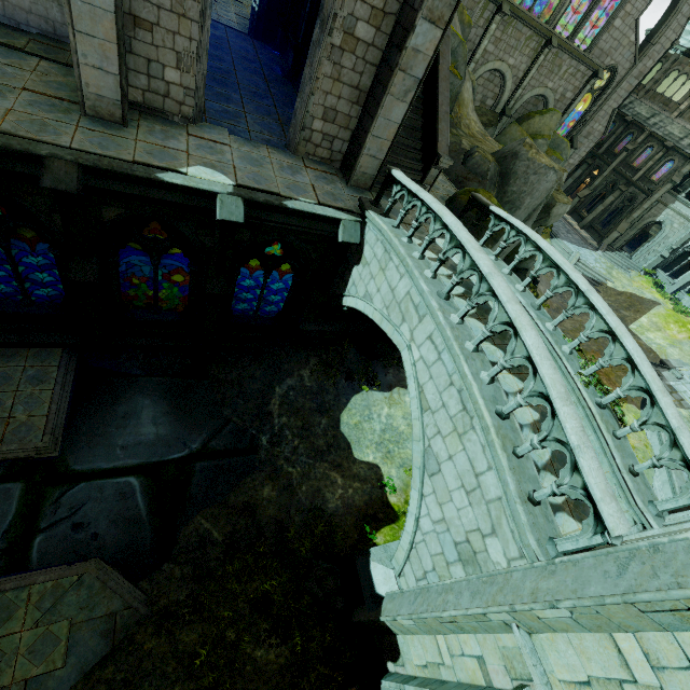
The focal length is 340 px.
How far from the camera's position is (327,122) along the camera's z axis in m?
10.1

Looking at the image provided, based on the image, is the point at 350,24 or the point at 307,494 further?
the point at 307,494

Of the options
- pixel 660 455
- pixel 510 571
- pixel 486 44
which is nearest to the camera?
pixel 510 571

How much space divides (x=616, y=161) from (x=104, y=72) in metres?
43.5

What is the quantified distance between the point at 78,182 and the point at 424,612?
34.4 ft

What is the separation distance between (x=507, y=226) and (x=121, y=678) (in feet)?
44.7

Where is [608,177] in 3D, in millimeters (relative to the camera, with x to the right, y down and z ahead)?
(26671, -16962, 34906)

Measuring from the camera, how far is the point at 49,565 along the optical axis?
785cm

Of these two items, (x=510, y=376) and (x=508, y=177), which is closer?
(x=510, y=376)

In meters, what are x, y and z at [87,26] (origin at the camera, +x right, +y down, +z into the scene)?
(-4.92, -6.10, 6.61)

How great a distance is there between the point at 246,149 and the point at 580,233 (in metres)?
37.8

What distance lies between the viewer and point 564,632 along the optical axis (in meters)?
4.50

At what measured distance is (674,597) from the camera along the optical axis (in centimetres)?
320

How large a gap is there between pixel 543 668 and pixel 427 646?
2796 mm

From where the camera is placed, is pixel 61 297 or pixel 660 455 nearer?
pixel 660 455

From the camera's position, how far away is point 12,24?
28.6 feet

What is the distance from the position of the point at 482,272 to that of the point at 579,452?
3252 mm

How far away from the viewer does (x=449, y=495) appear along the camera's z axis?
266 inches

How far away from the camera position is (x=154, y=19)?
7496 millimetres

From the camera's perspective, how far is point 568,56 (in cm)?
2492

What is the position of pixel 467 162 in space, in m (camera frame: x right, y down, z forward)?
(5.14, -7.68, 14.49)

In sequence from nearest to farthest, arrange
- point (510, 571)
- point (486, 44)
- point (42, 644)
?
point (510, 571), point (42, 644), point (486, 44)

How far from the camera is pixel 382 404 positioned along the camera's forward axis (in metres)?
13.9
